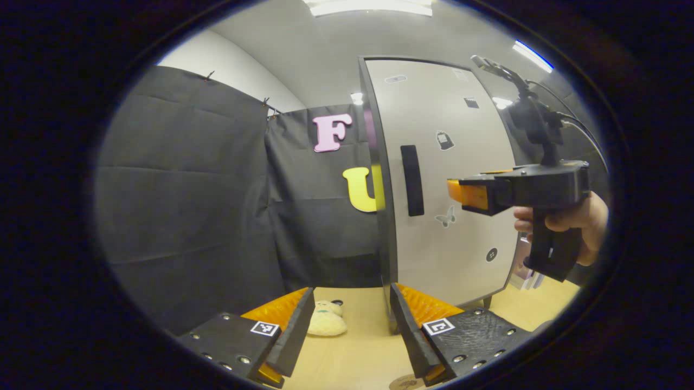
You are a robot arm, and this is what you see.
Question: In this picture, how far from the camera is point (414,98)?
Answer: Approximately 32.3cm

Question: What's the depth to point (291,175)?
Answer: Approximately 105.1cm

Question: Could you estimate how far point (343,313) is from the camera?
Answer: Approximately 57.5cm

